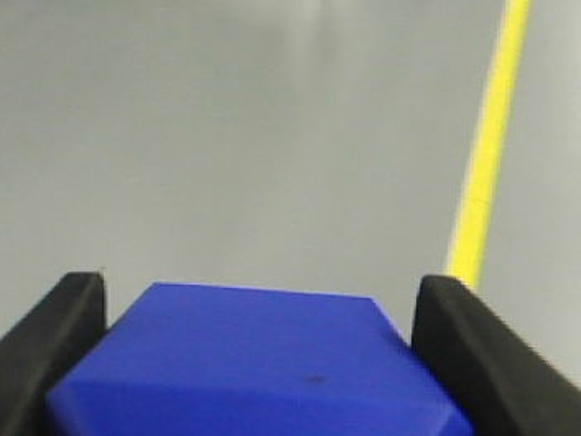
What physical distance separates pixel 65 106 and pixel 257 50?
55.8 centimetres

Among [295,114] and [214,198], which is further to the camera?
[295,114]

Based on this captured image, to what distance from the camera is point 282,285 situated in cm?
155.2

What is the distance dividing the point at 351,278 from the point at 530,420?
1.482 m

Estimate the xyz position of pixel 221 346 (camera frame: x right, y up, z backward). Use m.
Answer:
(-0.009, -0.017, -0.114)

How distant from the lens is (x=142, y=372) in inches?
4.07

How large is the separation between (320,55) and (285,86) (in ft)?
0.637

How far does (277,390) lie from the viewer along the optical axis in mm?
99

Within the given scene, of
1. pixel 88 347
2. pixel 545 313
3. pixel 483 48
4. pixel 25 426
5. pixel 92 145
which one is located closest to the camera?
pixel 25 426

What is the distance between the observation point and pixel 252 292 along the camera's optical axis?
0.542 feet

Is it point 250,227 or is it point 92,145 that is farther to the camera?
point 92,145

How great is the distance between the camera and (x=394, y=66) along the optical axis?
7.136 ft

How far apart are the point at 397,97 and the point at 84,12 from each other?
0.989m

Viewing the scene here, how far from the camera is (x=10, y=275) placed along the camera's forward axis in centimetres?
153.6

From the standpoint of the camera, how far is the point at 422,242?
1652 millimetres

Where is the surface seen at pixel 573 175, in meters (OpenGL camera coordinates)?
(0.627, 0.097, -1.838)

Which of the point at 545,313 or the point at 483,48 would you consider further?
the point at 483,48

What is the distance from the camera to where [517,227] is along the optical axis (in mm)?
1698

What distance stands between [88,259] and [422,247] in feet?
2.140

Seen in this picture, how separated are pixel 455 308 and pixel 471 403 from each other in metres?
0.019

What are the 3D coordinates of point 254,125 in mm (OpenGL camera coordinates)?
(-87, 221, -1940)

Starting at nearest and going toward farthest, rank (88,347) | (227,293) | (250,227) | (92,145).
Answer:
(88,347), (227,293), (250,227), (92,145)

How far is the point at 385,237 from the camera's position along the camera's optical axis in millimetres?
1655
